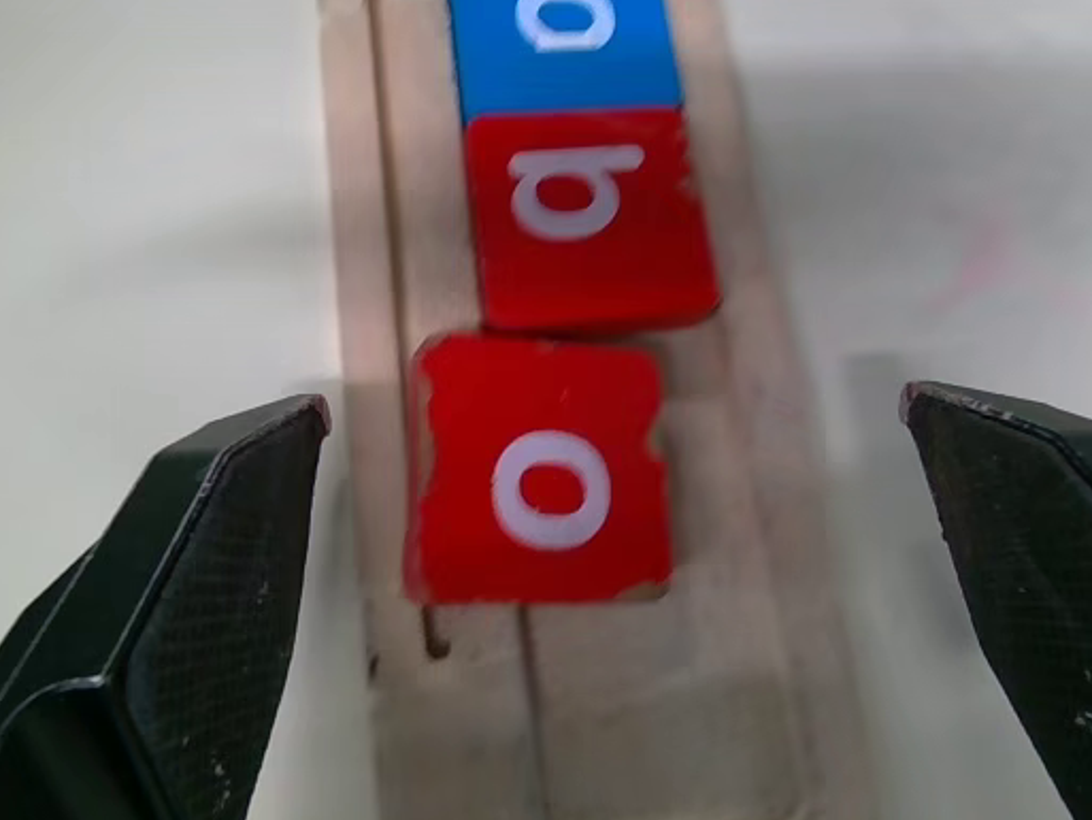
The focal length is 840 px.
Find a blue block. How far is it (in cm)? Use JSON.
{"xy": [580, 62], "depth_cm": 11.8}
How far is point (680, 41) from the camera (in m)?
0.13
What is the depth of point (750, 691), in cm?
10.5
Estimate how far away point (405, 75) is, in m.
0.12
